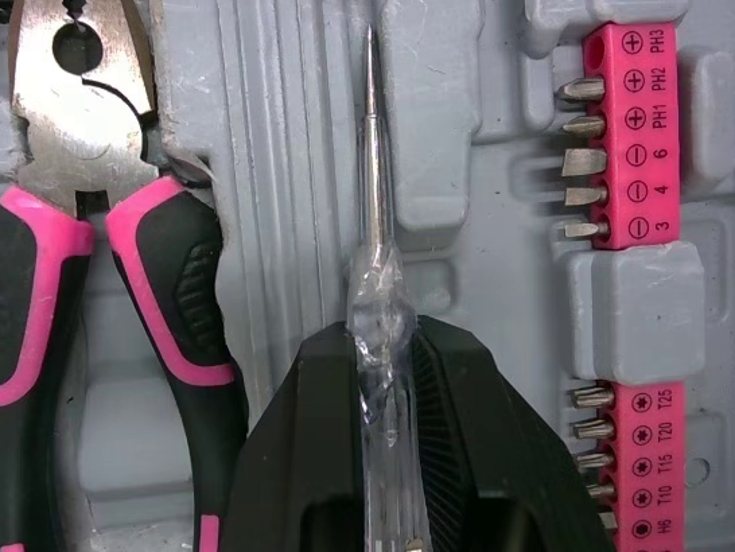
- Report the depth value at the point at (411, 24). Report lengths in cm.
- 10.3 cm
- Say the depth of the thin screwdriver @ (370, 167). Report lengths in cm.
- 10.5 cm
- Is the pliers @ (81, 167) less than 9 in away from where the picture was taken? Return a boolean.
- true
